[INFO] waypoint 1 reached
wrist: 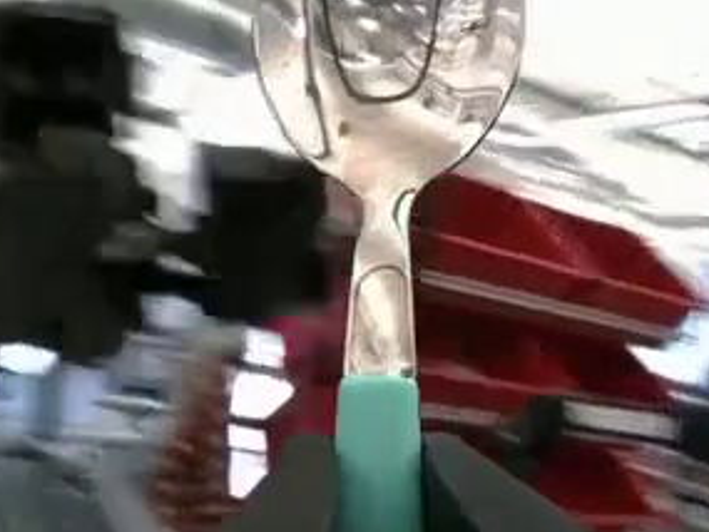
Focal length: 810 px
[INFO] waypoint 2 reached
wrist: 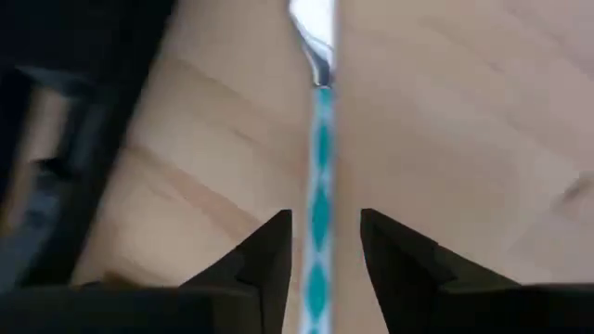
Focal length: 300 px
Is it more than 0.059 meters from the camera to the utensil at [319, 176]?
yes

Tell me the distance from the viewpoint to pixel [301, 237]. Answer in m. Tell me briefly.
The depth is 0.14 meters.

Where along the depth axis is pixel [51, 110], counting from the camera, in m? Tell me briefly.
The camera is 0.15 meters from pixel [51, 110].

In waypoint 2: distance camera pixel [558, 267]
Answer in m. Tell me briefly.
Roughly 0.12 meters.

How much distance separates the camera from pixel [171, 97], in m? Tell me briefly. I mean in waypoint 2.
That's 0.14 meters.

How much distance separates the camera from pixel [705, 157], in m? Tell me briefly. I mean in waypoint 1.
Pixel [705, 157] sits about 4.09 meters away.

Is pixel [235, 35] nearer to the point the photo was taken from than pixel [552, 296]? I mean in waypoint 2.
no

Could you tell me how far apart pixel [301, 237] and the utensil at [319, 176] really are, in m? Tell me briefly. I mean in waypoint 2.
Estimated: 0.03 meters.

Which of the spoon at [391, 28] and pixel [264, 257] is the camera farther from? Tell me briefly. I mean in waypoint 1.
Farther: pixel [264, 257]

